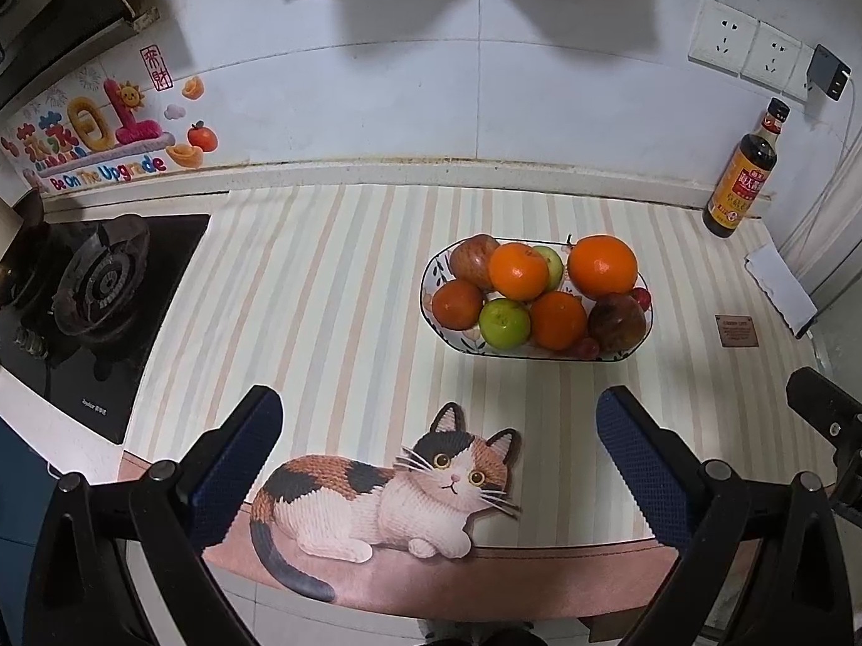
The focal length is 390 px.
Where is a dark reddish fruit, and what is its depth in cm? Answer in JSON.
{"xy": [457, 304], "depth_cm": 38.8}
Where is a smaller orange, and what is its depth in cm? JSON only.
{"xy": [558, 315], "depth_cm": 37.9}
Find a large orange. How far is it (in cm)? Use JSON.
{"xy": [599, 264], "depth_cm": 39.3}
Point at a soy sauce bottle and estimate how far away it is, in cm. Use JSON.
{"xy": [753, 160], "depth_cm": 38.0}
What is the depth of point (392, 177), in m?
0.56
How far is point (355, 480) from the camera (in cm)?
34.3
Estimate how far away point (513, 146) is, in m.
0.51
